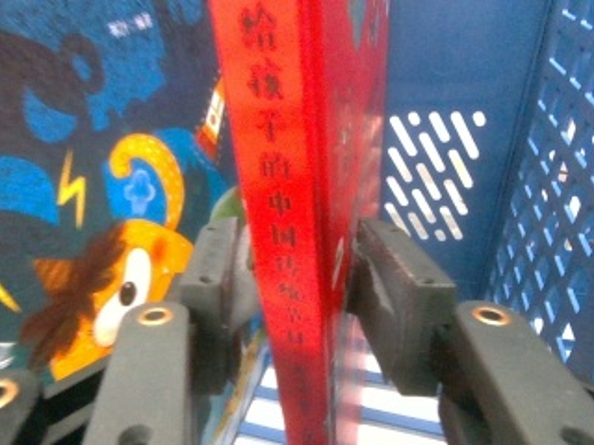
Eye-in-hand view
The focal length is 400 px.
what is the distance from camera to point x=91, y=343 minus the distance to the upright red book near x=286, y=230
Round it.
around 3 inches
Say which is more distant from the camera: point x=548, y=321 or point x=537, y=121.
point x=537, y=121
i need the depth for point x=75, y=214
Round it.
around 5 inches
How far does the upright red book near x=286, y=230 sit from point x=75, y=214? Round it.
around 3 inches
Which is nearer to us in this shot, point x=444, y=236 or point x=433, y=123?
point x=433, y=123
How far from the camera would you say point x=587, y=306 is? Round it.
around 5 inches
